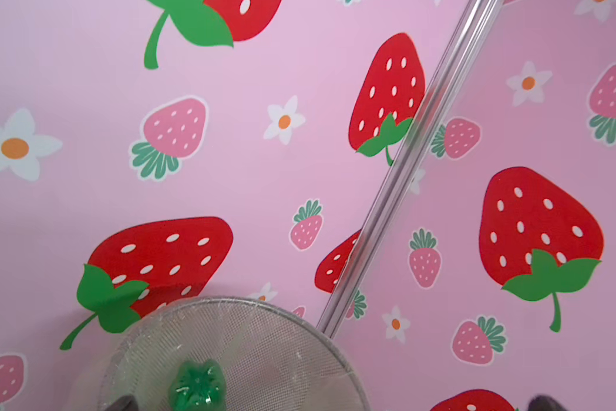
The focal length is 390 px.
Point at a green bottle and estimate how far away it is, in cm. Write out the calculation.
Pixel: (199, 381)
Opposite edges: (170, 403), (224, 401)
Span in pixels = √((224 − 170)² + (403 − 401)²) = 54 px
Real span ≈ 5.7 cm
Distance from the camera = focal length × real span / span in pixels = 390 × 5.7 / 54 = 41.2 cm
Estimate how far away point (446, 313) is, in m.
0.669
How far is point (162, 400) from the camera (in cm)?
42.6
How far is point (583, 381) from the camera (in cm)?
54.1
